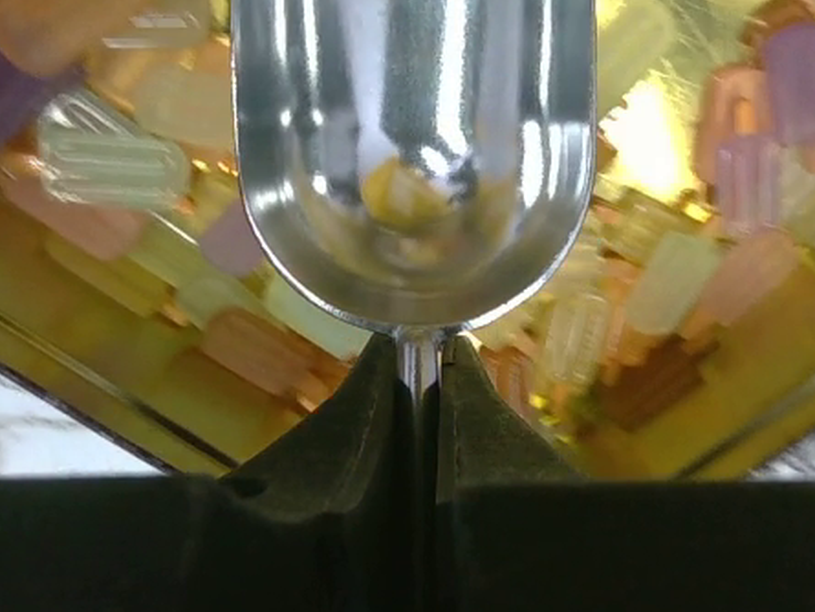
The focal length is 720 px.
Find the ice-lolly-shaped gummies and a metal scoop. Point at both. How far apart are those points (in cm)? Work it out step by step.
Ice-lolly-shaped gummies: at (782, 88), depth: about 15.9 cm
Metal scoop: at (407, 52), depth: about 12.2 cm
Offset in the image plane: about 8.1 cm
Depth offset = 15.9 - 12.2 = 3.7 cm
Straight-line distance = sqrt(offset in the image plane^2 + depth offset^2) = sqrt(8.1^2 + 3.7^2) = 8.9 cm
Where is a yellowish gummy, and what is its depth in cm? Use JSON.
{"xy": [396, 195], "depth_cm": 12.4}
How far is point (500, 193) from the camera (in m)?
0.125
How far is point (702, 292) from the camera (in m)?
0.182
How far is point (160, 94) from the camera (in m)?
0.146
